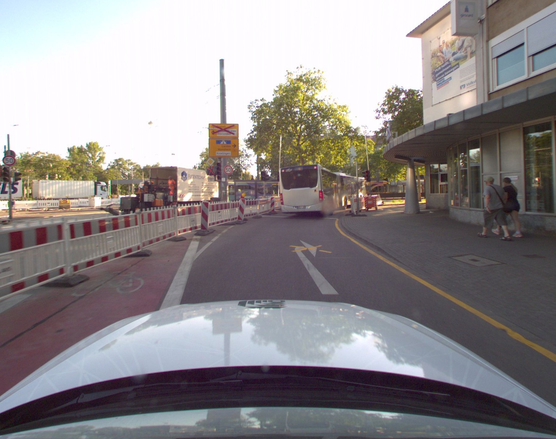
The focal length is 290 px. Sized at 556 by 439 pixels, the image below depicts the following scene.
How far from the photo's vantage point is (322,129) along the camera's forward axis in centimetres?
3006

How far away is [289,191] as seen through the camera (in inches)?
647

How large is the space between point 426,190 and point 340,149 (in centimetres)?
1309

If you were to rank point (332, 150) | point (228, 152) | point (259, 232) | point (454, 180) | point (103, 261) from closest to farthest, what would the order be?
1. point (103, 261)
2. point (259, 232)
3. point (454, 180)
4. point (228, 152)
5. point (332, 150)

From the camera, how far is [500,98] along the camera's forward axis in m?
6.79

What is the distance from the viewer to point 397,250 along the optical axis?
24.4ft

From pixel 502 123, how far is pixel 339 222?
8.05 m

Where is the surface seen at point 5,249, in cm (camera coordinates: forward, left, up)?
(364, 363, -40)

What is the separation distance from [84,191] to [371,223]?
45.1 metres

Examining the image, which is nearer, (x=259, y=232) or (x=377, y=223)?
(x=259, y=232)

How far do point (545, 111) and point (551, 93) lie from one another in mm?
1793

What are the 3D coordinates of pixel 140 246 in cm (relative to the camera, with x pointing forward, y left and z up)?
(678, 332, -63)

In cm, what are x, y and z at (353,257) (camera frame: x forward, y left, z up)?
(706, -174, -86)

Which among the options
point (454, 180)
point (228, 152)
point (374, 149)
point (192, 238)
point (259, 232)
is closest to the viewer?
point (192, 238)

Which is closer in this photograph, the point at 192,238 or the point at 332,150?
the point at 192,238

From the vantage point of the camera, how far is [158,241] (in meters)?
7.89

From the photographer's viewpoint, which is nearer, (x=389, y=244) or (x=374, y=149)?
(x=389, y=244)

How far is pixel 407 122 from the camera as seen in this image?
31527mm

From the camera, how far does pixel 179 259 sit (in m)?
6.46

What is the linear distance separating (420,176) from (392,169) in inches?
1372

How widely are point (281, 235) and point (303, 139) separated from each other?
2277 centimetres

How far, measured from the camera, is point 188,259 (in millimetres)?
6474

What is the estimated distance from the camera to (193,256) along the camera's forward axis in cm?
671
